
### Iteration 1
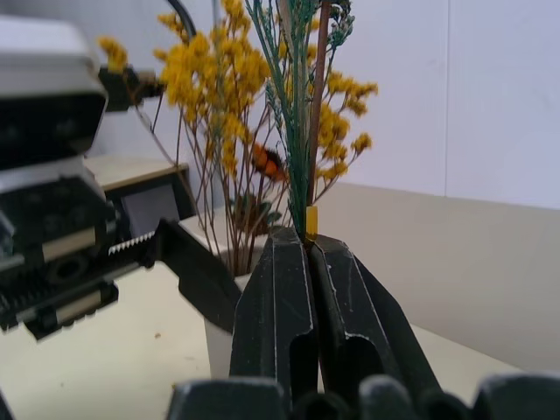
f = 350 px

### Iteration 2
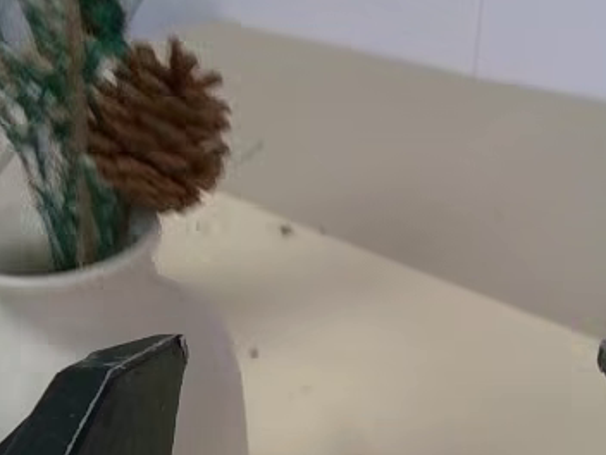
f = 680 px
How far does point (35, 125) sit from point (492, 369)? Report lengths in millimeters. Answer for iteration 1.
394 millimetres
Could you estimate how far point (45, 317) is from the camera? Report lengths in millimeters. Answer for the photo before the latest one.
139 millimetres
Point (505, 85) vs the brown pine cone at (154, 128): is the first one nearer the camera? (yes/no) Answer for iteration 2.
No
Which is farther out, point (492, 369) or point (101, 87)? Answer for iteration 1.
Point (492, 369)
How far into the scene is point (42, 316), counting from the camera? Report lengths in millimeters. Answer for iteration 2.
162 millimetres
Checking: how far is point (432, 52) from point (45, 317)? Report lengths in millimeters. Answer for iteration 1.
663 millimetres
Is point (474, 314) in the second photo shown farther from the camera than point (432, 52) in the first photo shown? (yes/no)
No
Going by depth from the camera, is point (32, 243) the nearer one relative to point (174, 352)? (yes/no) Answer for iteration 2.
No
